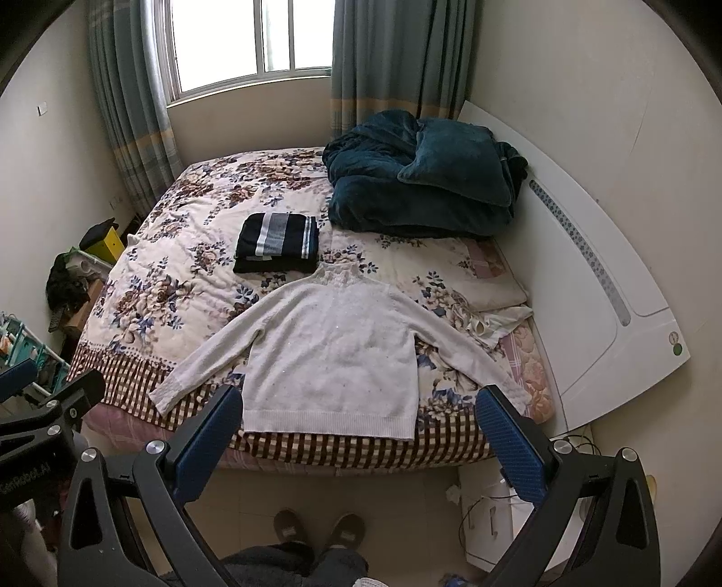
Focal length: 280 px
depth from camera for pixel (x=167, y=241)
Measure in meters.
1.053 meters

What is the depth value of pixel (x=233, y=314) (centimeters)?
82.8 centimeters

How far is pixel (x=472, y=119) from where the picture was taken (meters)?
1.322 meters

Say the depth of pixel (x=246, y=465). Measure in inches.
23.8 inches

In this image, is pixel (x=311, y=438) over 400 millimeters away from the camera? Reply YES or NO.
YES

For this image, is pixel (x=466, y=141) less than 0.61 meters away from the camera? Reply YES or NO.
NO

